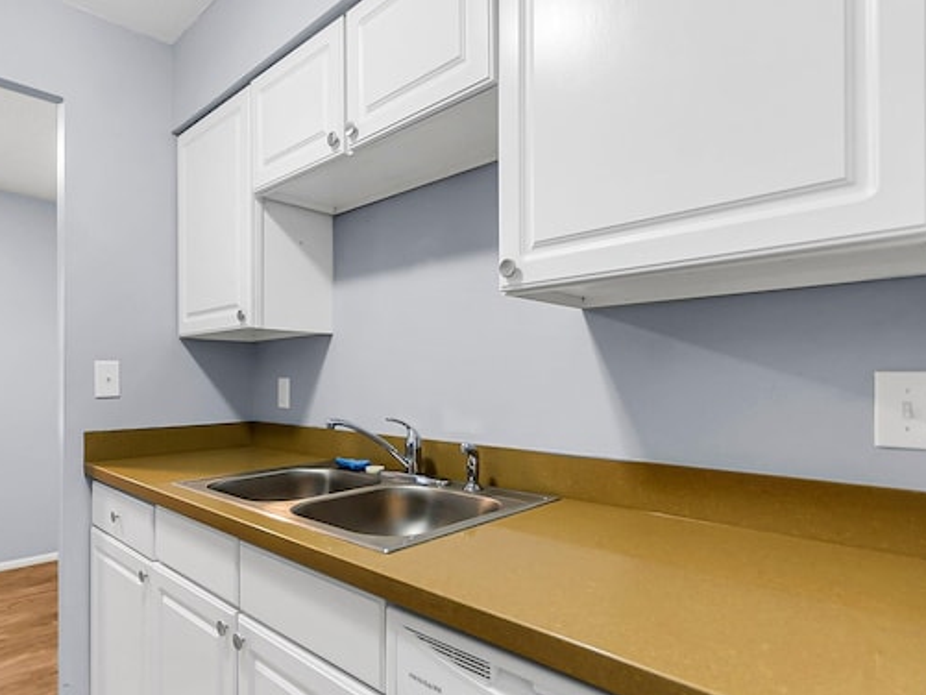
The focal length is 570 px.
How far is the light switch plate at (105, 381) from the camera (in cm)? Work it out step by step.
Edges: (107, 360), (107, 398)
Actual size ≈ 13.4 cm
Size in pixels = 398 − 360 = 38 px
Distance from the camera = focal length × actual size / size in pixels = 570 × 13.4 / 38 = 201.0 cm
